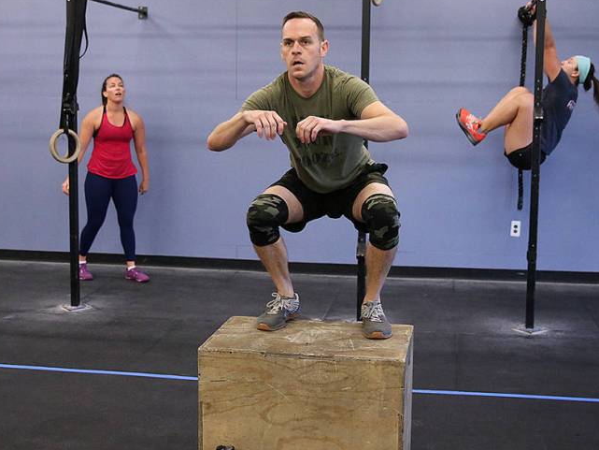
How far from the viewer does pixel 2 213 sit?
6.56m

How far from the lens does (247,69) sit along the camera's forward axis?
6.17 metres

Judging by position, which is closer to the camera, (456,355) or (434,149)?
(456,355)

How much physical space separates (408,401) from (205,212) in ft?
12.8

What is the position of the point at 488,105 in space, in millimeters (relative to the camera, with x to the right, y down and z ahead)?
(1265, -802, 5937)

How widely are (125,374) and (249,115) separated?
1539mm

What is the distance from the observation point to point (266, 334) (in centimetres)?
272

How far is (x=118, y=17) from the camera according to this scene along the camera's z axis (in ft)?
20.6

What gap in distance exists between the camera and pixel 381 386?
244 cm

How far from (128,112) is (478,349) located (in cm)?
293

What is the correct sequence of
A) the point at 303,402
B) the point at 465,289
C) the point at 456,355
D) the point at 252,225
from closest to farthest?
1. the point at 303,402
2. the point at 252,225
3. the point at 456,355
4. the point at 465,289

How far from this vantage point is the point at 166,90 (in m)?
6.26

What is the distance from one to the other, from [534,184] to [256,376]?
2553 millimetres

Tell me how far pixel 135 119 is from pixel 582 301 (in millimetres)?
3111

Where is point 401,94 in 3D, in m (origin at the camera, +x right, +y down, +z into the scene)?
(0.70, -0.90, 6.05)

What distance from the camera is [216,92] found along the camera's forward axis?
622 centimetres

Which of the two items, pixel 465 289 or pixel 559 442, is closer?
pixel 559 442

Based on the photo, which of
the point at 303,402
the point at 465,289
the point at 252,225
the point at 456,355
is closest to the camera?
the point at 303,402

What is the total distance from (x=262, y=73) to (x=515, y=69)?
1.72 metres

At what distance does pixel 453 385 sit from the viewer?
3.71 metres

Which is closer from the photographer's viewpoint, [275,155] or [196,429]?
[196,429]

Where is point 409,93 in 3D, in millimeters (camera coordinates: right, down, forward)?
(752, -900, 6037)

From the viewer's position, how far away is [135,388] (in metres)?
3.60
